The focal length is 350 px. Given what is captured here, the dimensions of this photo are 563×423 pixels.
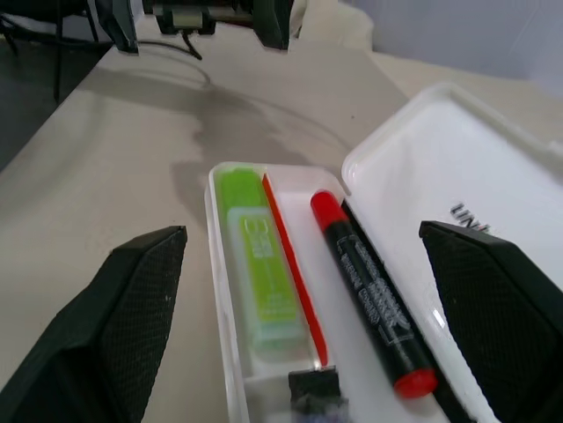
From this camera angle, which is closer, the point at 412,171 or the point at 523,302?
the point at 523,302

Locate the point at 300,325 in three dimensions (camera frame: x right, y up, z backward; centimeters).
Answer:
(1.0, -4.9, -14.9)

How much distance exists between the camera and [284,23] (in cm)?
19.6

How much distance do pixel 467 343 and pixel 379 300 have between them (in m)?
0.085

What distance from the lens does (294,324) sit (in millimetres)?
147

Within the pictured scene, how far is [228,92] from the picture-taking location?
35.7 cm

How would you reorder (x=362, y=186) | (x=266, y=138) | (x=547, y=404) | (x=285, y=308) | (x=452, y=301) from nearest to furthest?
(x=547, y=404) → (x=452, y=301) → (x=285, y=308) → (x=362, y=186) → (x=266, y=138)

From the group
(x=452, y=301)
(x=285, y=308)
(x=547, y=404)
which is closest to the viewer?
(x=547, y=404)

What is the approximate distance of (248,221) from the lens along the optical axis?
18.6cm

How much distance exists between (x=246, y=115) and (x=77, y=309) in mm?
290

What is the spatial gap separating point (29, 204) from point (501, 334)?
0.720 ft

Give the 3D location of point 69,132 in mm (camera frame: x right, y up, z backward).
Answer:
(-148, 57, -247)

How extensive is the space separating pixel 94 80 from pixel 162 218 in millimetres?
190

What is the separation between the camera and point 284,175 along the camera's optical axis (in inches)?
9.24

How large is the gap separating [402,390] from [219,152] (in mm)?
201

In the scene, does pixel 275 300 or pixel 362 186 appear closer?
pixel 275 300

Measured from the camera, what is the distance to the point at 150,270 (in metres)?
0.076

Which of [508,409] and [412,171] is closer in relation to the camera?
[508,409]

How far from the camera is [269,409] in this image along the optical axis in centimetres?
13.8

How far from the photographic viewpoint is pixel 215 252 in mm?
171

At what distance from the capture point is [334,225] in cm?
20.2

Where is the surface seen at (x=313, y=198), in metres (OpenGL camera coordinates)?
(0.024, 0.008, -0.225)

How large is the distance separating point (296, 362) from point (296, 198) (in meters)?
0.115
